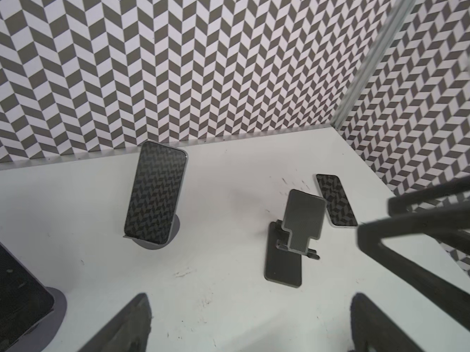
(1) what sideways move puts the gripper in line with the phone? No need to be exact.
Solution: left by 5 inches
(2) What's the depth of the phone in this frame? No need to be exact.
Solution: 15 inches
